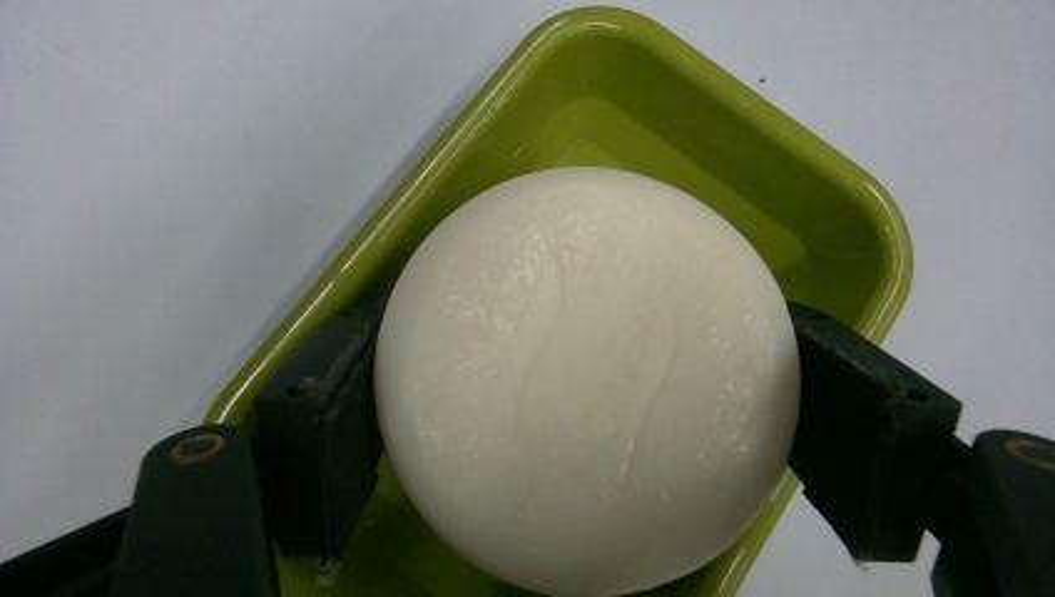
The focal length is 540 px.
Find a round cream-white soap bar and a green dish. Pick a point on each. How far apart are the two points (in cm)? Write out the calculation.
Round cream-white soap bar: pixel (588, 371), depth: about 7.3 cm
Green dish: pixel (605, 95), depth: about 13.0 cm
Difference in the image plane: about 6.0 cm
Depth difference = 13.0 - 7.3 = 5.7 cm
Total distance = sqrt(difference in the image plane^2 + depth difference^2) = sqrt(6.0^2 + 5.7^2) = 8.3 cm
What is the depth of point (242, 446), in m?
0.06
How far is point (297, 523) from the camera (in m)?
0.07
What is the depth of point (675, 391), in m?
0.07
